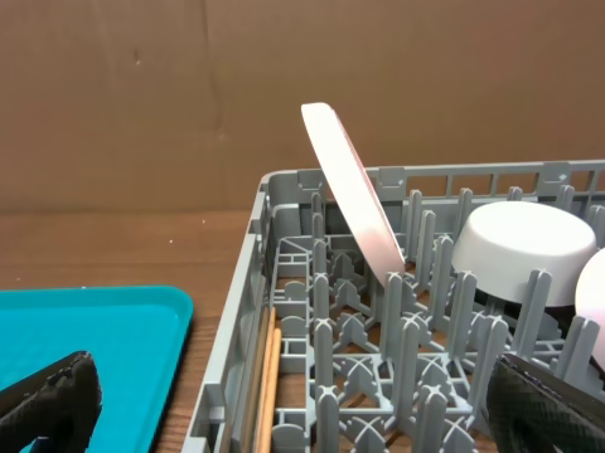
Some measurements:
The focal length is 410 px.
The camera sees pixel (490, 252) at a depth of 34.3 cm.
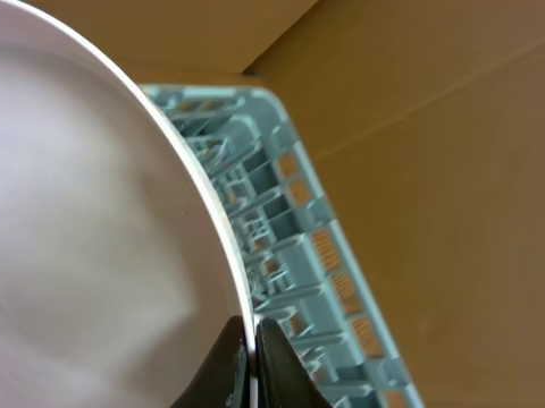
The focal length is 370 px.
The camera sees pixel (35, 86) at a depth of 10.4 cm.
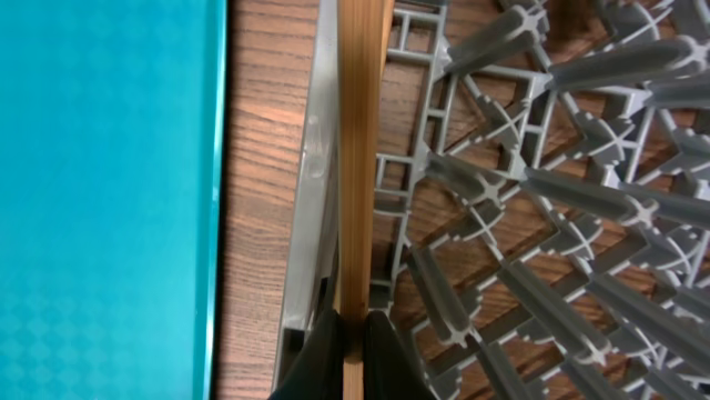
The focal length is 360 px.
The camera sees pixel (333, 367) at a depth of 7.4 cm.
